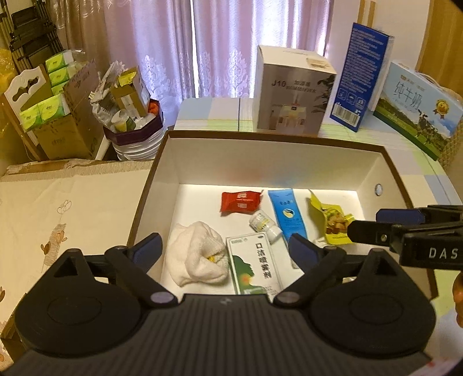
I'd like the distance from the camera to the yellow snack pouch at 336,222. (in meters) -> Roughly 0.275 m.
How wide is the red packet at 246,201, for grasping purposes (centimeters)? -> Somewhere near 3.1 cm.
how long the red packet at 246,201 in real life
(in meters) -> It's 0.059 m long.
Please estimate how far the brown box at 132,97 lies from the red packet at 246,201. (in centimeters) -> Around 75.8 cm, point to point.
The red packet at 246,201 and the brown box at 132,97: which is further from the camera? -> The brown box is further away.
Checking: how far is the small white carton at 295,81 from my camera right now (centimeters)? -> About 32.7 cm from the camera.
